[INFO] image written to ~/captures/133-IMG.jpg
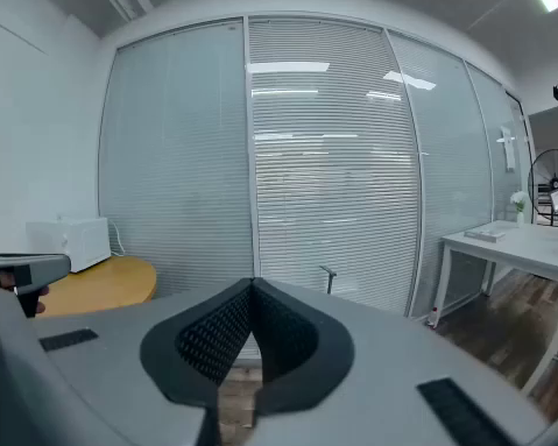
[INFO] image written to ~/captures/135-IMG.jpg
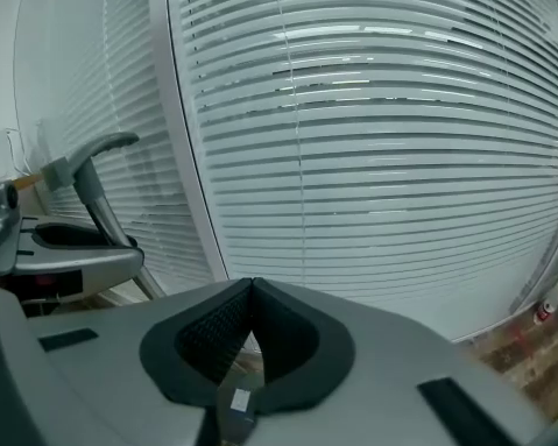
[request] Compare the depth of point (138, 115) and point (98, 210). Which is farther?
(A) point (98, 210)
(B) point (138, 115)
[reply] B
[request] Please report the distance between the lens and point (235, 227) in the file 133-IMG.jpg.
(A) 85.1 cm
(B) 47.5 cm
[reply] A
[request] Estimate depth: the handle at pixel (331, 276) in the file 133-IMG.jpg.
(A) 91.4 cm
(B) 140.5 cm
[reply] A
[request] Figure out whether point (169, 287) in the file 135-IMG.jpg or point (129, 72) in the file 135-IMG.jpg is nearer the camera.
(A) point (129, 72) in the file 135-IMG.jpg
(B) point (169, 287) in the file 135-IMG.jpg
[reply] A
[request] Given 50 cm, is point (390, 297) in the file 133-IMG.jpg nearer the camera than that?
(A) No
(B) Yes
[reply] A
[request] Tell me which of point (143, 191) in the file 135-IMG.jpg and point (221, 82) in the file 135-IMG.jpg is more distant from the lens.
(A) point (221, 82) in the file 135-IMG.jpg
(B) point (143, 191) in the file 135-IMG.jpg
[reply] B
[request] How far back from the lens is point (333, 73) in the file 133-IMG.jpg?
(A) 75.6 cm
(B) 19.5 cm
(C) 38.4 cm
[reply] A
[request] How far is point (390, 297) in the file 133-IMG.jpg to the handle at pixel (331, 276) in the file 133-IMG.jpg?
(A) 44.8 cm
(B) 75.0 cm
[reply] A
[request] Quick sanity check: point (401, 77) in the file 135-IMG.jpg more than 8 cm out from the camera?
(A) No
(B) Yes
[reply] B
